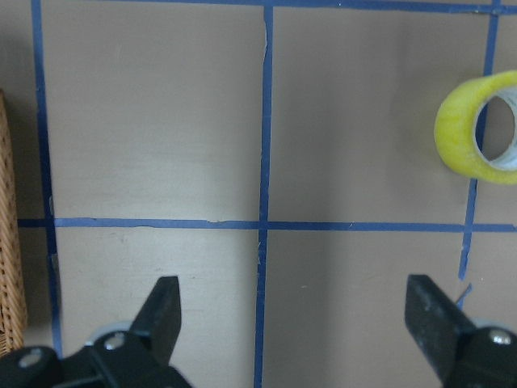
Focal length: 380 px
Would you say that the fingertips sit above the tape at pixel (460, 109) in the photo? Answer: No.
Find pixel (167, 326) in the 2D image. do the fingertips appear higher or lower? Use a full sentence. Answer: In the 2D image, the fingertips appear higher than pixel (167, 326).
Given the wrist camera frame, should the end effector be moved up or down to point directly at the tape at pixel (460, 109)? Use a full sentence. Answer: For the jaws to point directly at the tape at pixel (460, 109), the camera frame direction is up.
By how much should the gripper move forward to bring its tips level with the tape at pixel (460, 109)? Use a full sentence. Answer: For the fingertips to be even with the tape at pixel (460, 109), the arm must advance 24.4 cm.
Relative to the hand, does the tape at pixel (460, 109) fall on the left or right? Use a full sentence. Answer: To reach the tape at pixel (460, 109), the hand has to go right.
